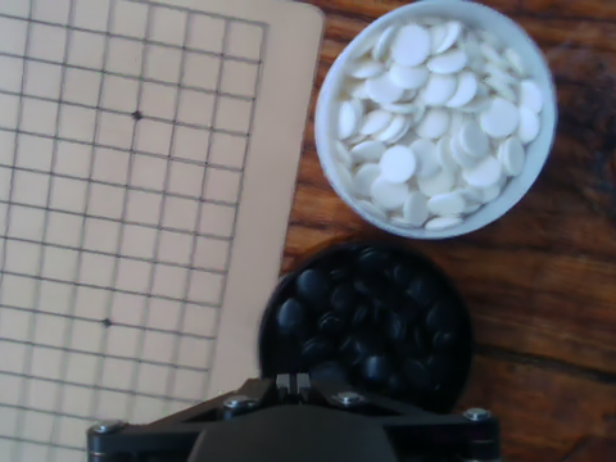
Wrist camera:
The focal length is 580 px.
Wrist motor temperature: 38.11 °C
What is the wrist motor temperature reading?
38.11 °C
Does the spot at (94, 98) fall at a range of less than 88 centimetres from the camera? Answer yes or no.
yes
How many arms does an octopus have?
An octopus has eight arms.
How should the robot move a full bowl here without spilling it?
Keep it level and move slowly.
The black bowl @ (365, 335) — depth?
about 34.9 centimetres
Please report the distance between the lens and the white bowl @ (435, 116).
about 32.5 centimetres
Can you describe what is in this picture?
A pale game board lies on a wooden surface beside a white bowl of white pieces and a black bowl of black pieces, with part of a gripper at the bottom.
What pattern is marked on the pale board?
A grid of dark lines
